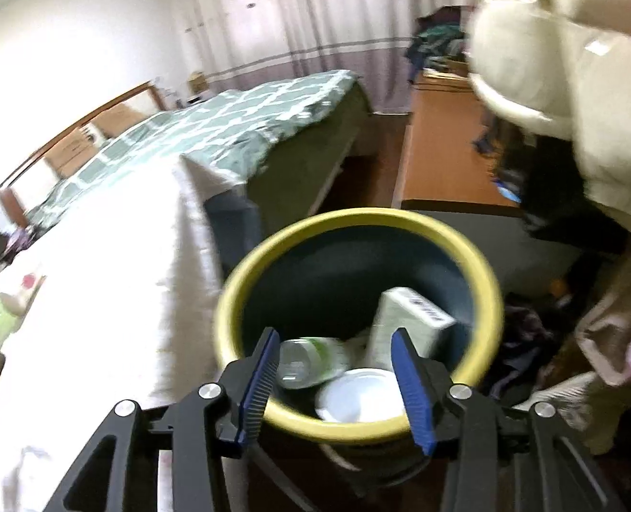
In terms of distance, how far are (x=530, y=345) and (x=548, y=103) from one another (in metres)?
0.514

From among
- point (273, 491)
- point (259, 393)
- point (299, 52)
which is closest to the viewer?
point (259, 393)

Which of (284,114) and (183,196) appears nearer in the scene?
(183,196)

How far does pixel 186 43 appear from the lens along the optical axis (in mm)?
2556

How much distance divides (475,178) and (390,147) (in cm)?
171.2

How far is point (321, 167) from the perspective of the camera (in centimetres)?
128.6

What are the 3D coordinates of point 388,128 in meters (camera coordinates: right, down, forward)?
(0.630, -1.137, 2.373)

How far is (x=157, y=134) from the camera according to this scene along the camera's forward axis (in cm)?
179.1

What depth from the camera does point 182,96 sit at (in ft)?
9.443

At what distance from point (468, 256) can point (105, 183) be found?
1.712 metres

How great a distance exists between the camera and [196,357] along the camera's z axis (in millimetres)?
221

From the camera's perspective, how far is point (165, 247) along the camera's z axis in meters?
0.267

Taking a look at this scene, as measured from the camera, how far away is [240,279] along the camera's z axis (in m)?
0.275

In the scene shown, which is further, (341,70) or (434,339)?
(341,70)

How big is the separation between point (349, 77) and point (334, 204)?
90.7 cm

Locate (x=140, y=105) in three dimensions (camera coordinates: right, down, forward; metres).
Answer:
(-1.786, -1.520, 2.298)

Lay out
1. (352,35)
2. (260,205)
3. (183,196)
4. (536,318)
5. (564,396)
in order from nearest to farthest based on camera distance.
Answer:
(564,396), (183,196), (536,318), (260,205), (352,35)

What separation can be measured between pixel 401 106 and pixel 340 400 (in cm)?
278.4

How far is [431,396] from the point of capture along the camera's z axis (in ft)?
0.238

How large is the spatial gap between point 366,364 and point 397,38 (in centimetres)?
276.0

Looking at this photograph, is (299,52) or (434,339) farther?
(299,52)

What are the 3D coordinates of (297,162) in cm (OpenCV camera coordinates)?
(-7.2, -36.4, 110.0)

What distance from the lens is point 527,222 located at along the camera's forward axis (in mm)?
293
